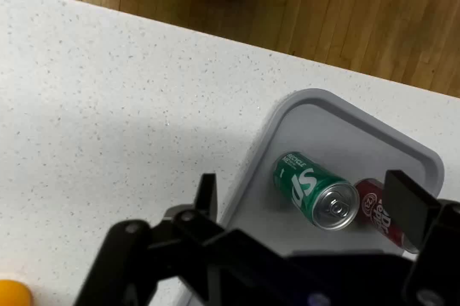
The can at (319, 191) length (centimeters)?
About 11.1 centimeters.
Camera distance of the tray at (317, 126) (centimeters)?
About 39.9 centimeters.
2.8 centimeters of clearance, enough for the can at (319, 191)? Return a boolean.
False
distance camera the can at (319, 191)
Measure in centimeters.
About 30.2 centimeters.
